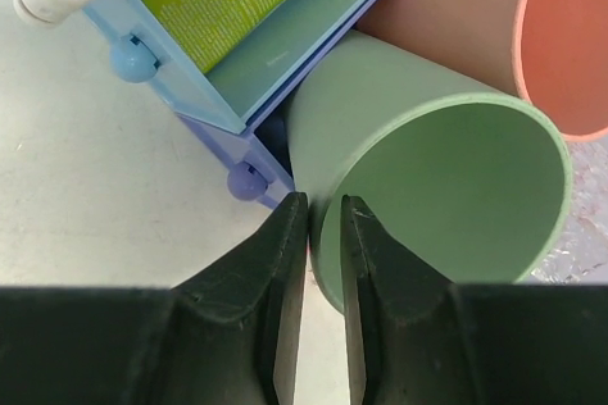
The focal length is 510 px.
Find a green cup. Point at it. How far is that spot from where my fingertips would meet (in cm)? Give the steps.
Where the fingertips would meet: at (322, 204), depth ≈ 14.9 cm
Green cup: at (438, 206), depth ≈ 20.8 cm
Forward = object depth - fingertip depth = 20.8 - 14.9 = 5.9 cm
Right of the fingertips ≈ 4.6 cm
Down from the fingertips ≈ 0.9 cm
Straight-line distance = √(forward² + right² + down²) = √(5.9² + 4.6² + 0.9²) = 7.5 cm
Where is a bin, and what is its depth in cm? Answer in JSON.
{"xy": [309, 27], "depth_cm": 21.7}
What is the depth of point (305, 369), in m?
0.327
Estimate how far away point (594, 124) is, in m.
0.202
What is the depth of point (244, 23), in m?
0.239
